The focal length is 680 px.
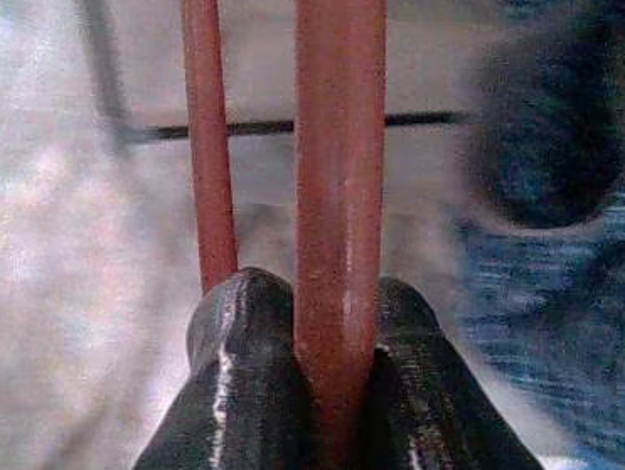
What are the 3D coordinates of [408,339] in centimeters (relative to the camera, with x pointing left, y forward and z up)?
(-1.0, 7.4, -1.1)

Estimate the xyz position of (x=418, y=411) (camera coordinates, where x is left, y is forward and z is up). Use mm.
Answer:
(-10, 64, -17)

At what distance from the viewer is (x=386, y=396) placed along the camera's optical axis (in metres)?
0.067

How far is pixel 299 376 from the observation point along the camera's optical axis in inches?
2.68

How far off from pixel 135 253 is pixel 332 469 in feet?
2.609

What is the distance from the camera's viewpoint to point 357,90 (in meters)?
0.065

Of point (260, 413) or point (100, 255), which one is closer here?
point (260, 413)

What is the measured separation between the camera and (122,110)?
0.905 meters

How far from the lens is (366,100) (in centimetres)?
6.5

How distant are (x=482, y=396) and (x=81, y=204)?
2.767 ft

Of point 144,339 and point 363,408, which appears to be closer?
point 363,408

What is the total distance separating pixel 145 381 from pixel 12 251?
238mm

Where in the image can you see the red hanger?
(337, 83)

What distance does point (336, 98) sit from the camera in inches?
2.55

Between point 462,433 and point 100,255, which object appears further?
point 100,255

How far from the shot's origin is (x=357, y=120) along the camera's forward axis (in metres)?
0.065

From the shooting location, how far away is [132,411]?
762 millimetres
